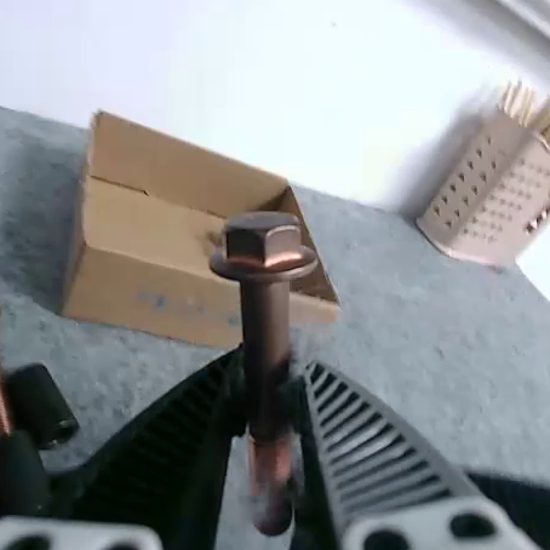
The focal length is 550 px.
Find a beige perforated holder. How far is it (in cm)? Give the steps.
Position in the image: (499, 187)
Edge pixels: (462, 257), (543, 140)
Apparent span = sqrt((543 - 462)**2 + (257 - 140)**2) = 142 px
Real span ~ 14.0 cm
Depth = focal length * real span / apparent span = 550 * 14.0 / 142 = 54.2 cm
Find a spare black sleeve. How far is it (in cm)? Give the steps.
Position in the image: (44, 405)
Edge pixels: (19, 367), (57, 443)
Apparent span = sqrt((57 - 19)**2 + (443 - 367)**2) = 85 px
Real span ~ 3.6 cm
Depth = focal length * real span / apparent span = 550 * 3.6 / 85 = 23.3 cm
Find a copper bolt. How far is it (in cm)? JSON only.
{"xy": [263, 248], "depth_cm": 10.0}
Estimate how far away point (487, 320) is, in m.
0.548
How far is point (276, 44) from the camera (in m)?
0.443
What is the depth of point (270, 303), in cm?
10.5
